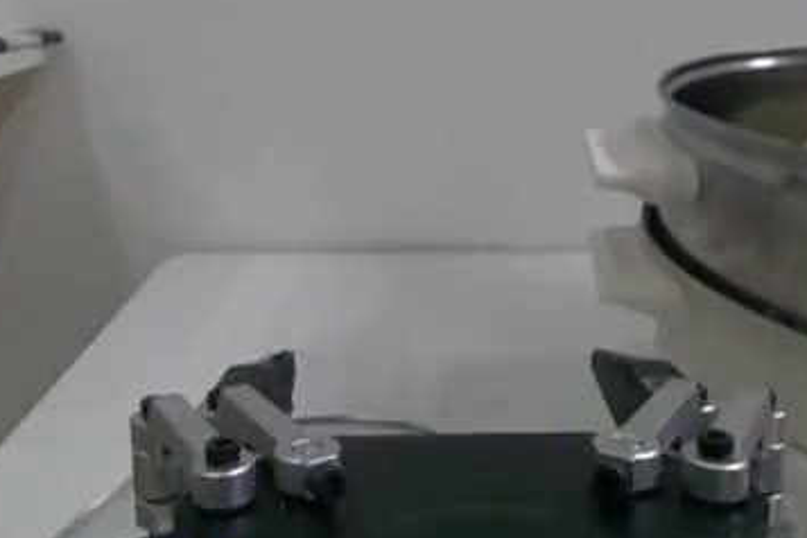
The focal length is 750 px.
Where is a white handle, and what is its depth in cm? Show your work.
Pixel: (643, 166)
Opposite edges: (592, 175), (688, 156)
Span in pixels = sqrt((688 - 592)^2 + (175 - 156)^2) = 98 px
Physical span: about 4.3 cm
Depth = focal length * physical span / span in pixels = 750 * 4.3 / 98 = 32.9 cm
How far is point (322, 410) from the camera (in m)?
0.491
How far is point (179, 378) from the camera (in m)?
0.531
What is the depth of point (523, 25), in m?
0.651
